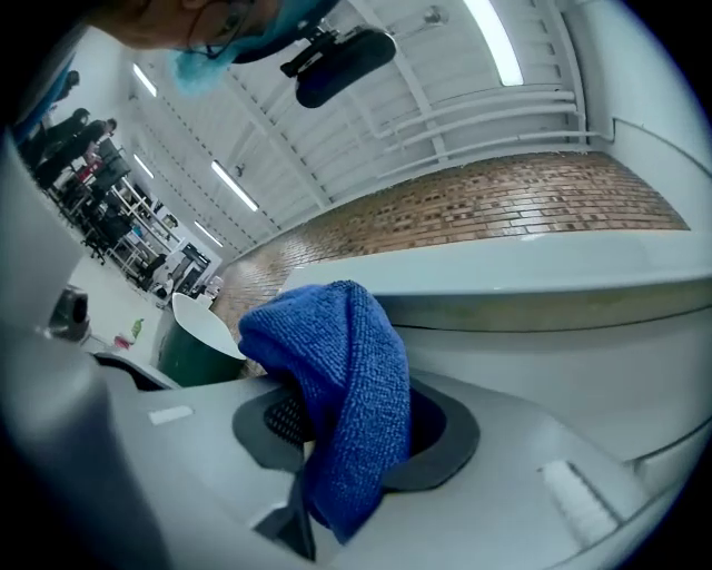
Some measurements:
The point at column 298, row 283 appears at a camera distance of 7.6 inches.
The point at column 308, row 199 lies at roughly 101.9 inches from the camera.
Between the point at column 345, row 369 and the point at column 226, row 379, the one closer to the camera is the point at column 345, row 369.
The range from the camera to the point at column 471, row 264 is 3.7 inches.
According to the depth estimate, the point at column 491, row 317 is 3.7 inches from the camera.
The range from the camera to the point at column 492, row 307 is 3.4 inches.
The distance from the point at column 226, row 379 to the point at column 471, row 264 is 55.0 inches.
